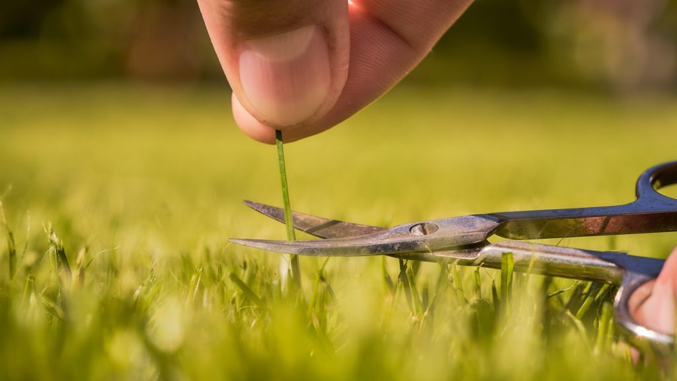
Operator: What's the 3D distance the lower scissor blade at pixel (304, 248) to the upper scissor blade at pixel (315, 223), in mm?
Robot: Roughly 22 mm.
Operator: What's the 3D distance the silver metal blade at pixel (391, 239) to the single green grass blade at pixel (287, 208), in mm?
Robot: Roughly 16 mm.
Operator: What's the 3D distance the point at (552, 266) to the point at (668, 308), in mm?
Robot: Roughly 19 mm.
Operator: What's the 3D distance the point at (377, 19) to the point at (247, 16), in mm?
Robot: Roughly 51 mm.
Operator: For this image, determine the depth of the silver metal blade at pixel (391, 239). I need it in mm.
Robot: I'd say 145 mm.
Operator: What's farther from the viewpoint: the lower scissor blade at pixel (304, 248) or the upper scissor blade at pixel (315, 223)?
Robot: The upper scissor blade, I'd say.
